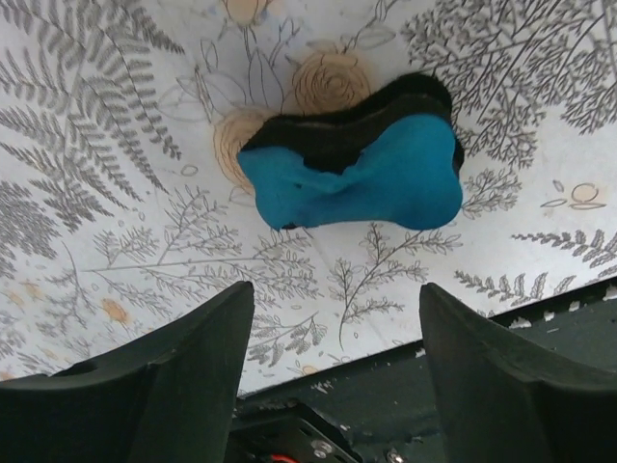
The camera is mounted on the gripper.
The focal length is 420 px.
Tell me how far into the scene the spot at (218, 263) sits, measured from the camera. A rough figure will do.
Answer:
210 mm.
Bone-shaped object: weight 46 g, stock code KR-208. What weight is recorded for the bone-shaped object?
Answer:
The recorded weight of the bone-shaped object is 46 g.
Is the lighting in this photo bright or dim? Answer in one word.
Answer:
Dim
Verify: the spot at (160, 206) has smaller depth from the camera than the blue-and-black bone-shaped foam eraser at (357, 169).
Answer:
no
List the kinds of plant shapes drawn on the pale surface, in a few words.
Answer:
Fern fronds, leafy sprigs, rose-like flowers
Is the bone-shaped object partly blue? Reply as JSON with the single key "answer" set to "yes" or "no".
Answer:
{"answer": "yes"}
